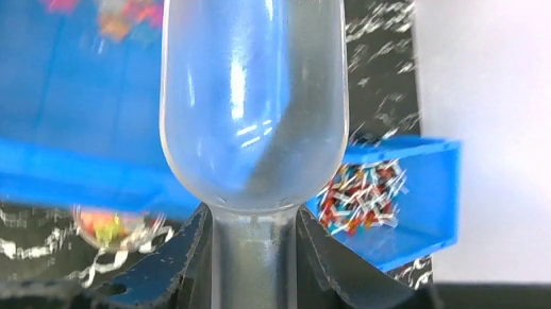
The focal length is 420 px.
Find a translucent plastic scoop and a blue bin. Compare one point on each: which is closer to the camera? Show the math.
Translucent plastic scoop: at (253, 88), depth ≈ 11.1 cm
Blue bin: at (427, 228), depth ≈ 62.4 cm
Comparison: 11.1 < 62.4
Closer: translucent plastic scoop
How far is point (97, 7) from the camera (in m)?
0.28
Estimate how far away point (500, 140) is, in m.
0.61
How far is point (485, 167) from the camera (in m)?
0.64
